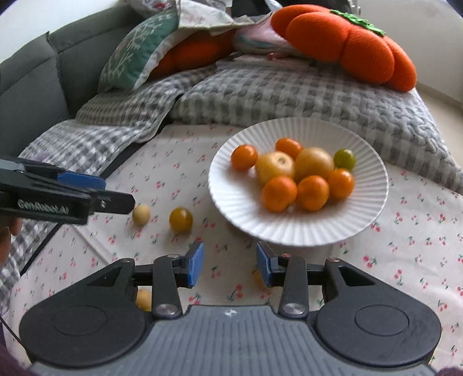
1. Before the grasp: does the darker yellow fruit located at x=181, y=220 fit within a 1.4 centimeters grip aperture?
no
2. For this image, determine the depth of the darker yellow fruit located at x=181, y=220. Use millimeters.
239 millimeters
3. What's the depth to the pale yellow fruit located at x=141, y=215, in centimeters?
26.1 centimeters
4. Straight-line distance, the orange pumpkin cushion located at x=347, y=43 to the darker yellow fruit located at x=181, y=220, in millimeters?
408 millimeters
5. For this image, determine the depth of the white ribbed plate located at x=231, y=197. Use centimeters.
23.3 centimeters
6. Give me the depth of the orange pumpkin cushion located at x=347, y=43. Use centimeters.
27.3 centimeters
